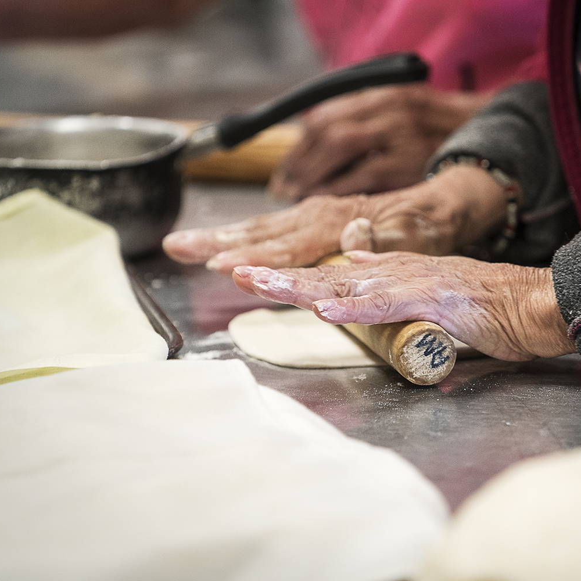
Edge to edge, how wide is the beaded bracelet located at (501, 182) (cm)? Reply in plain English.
The real-world width of the beaded bracelet located at (501, 182) is close to 6.1 cm.
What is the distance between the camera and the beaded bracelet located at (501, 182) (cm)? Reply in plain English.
Relative to the camera, the beaded bracelet located at (501, 182) sits at a depth of 64.6 cm.
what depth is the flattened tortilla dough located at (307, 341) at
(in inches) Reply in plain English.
Seen from the camera, the flattened tortilla dough located at (307, 341) lies at a depth of 20.7 in.
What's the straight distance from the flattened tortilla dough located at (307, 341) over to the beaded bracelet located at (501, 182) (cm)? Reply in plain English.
Measured point to point, the flattened tortilla dough located at (307, 341) and the beaded bracelet located at (501, 182) are 18.6 cm apart.
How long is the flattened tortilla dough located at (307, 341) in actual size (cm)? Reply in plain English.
In real life, the flattened tortilla dough located at (307, 341) is about 12.9 cm long.
